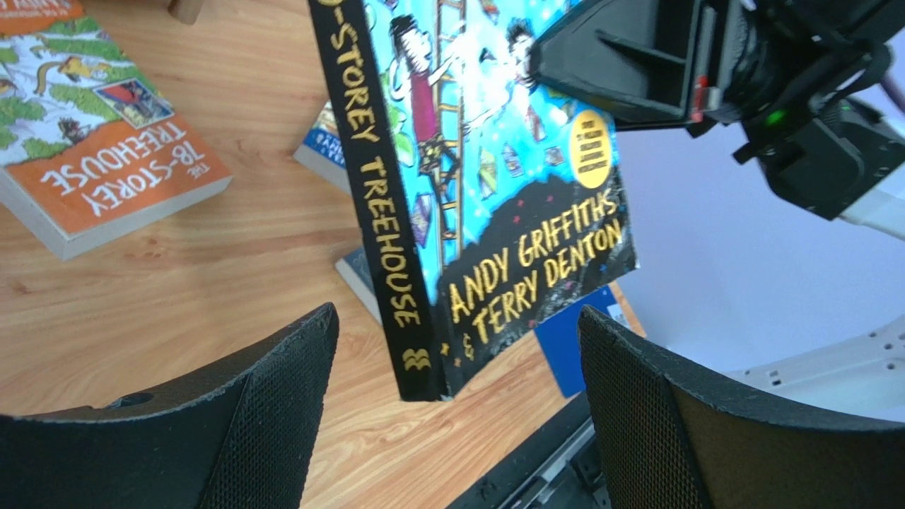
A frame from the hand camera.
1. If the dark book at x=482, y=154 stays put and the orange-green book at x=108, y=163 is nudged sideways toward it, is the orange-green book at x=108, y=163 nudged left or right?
right
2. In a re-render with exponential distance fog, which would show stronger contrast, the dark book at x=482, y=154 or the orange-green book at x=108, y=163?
the dark book
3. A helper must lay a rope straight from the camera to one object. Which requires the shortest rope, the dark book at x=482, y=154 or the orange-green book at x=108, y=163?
the dark book
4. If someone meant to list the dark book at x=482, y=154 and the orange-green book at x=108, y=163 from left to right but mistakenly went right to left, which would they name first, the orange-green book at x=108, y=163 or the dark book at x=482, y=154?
the dark book
